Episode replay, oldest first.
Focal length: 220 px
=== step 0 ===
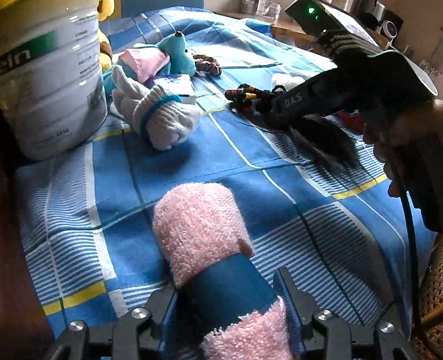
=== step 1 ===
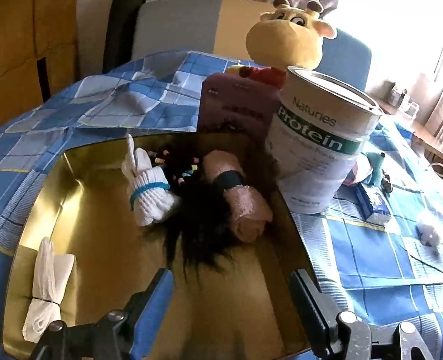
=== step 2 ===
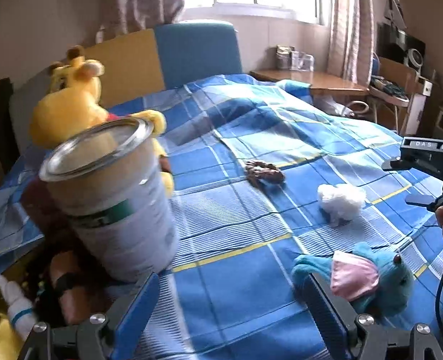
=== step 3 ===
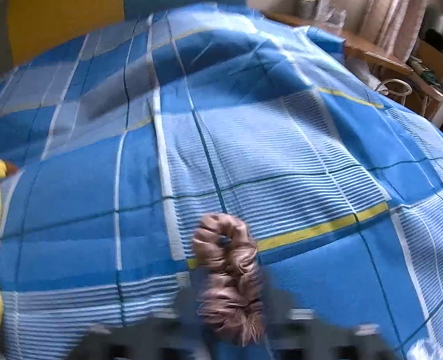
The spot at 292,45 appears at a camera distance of 11in.
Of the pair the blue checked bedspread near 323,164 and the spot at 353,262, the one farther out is the blue checked bedspread near 323,164.
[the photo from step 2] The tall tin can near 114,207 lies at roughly 7in from the camera.
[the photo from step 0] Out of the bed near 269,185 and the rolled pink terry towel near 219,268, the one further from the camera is the bed.
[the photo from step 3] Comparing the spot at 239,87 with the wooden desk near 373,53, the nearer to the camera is the spot at 239,87.
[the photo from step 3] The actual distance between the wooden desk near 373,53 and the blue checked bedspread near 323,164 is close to 28in.
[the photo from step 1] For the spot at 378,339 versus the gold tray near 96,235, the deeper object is the gold tray near 96,235.
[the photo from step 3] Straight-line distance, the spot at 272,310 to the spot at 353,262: 4in.
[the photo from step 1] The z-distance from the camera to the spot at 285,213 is 8in.
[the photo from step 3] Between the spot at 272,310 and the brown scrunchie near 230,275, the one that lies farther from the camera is the brown scrunchie near 230,275.
